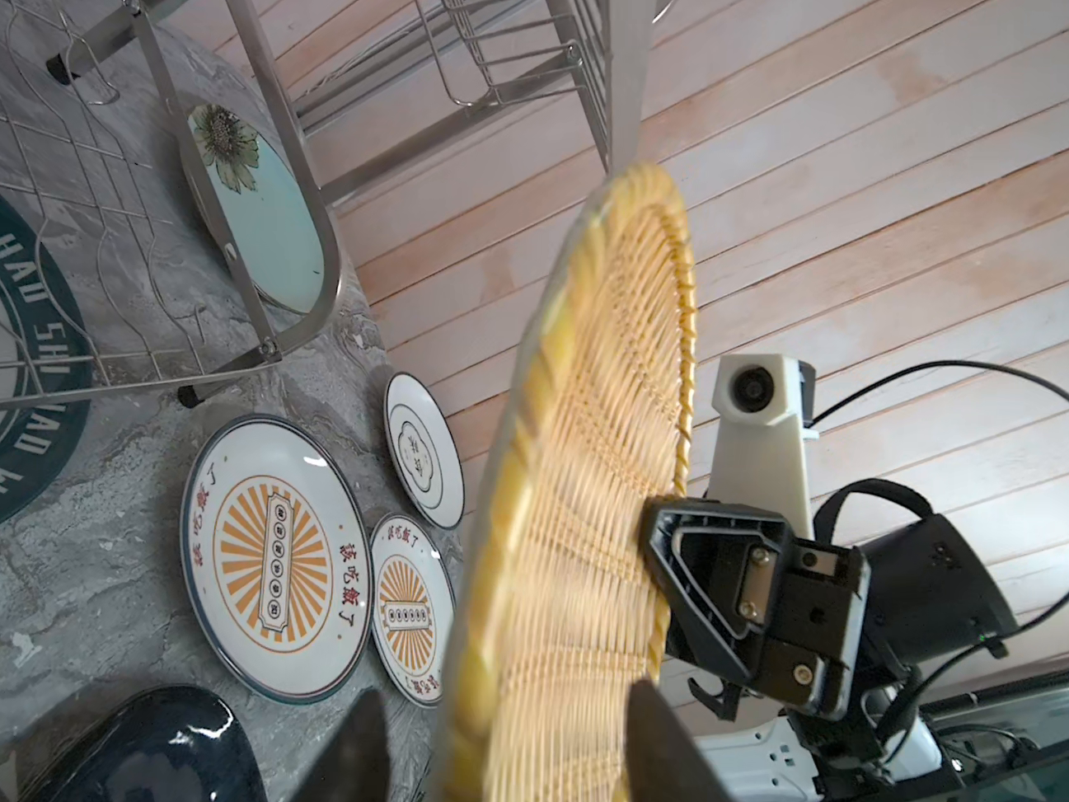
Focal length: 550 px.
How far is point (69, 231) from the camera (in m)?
0.353
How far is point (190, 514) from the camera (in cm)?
34.3
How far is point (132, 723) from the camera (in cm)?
26.5
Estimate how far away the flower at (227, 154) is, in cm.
51.6
